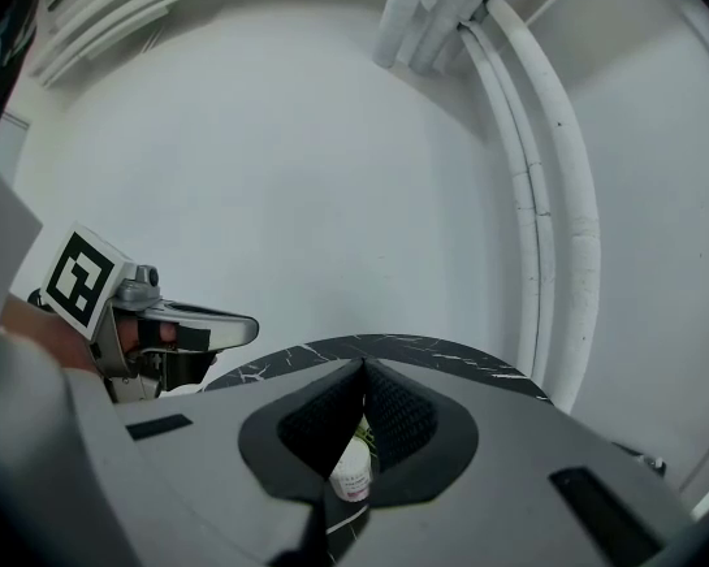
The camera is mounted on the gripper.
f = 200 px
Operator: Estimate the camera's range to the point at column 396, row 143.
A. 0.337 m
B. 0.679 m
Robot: B
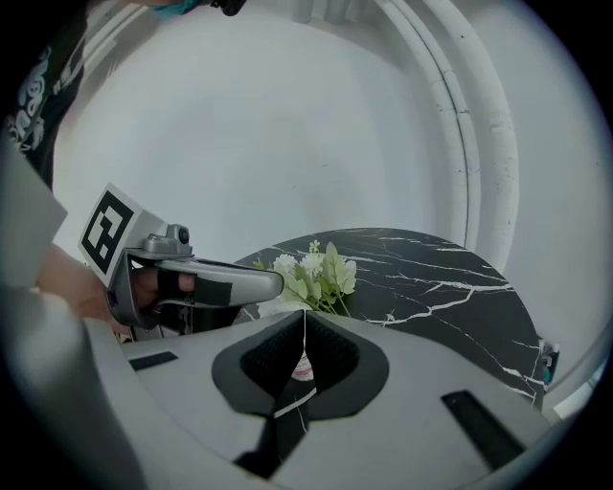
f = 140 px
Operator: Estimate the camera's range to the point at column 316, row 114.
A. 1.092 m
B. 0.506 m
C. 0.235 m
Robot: B
